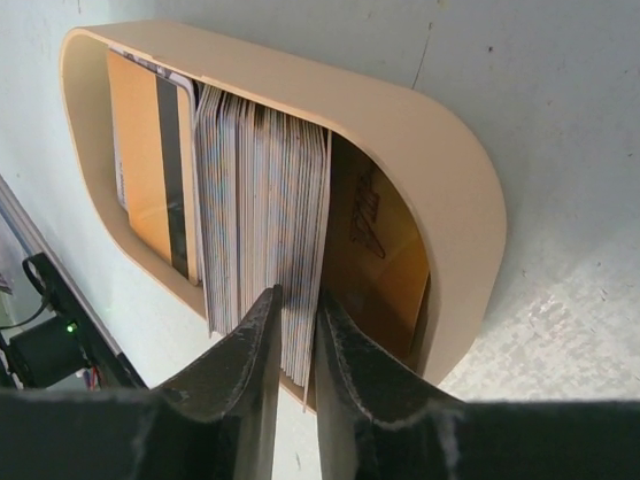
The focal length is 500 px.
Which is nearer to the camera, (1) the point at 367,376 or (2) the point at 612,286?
(1) the point at 367,376

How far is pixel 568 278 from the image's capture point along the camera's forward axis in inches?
5.21

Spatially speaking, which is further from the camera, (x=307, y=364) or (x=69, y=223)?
(x=69, y=223)

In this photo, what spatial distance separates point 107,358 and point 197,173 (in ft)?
1.23

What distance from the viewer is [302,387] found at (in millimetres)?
170

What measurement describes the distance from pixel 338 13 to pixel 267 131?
4.7 centimetres

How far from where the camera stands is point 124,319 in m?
0.42

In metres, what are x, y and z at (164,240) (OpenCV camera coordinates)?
(-0.068, 0.000, 0.213)

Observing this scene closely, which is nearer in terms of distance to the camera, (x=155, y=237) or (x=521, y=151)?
(x=521, y=151)

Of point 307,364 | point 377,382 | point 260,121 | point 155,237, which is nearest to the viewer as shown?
point 377,382

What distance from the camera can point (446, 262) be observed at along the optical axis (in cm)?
10.7

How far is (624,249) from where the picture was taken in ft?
0.39

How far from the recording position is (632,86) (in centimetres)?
10.6

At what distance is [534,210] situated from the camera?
0.13m

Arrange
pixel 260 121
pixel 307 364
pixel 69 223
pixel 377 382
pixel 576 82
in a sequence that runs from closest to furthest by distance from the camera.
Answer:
pixel 377 382 → pixel 576 82 → pixel 260 121 → pixel 307 364 → pixel 69 223

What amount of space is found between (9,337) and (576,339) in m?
0.51

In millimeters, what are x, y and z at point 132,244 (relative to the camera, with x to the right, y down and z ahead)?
(-89, 2, 231)

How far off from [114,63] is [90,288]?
1.087ft

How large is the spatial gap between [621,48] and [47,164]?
0.42 metres

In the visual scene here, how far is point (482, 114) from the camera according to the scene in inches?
5.17

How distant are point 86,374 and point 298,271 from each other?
49.4cm

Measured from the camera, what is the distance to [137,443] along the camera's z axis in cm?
3.1

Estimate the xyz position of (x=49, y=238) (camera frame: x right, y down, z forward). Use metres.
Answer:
(-0.276, -0.002, 0.493)
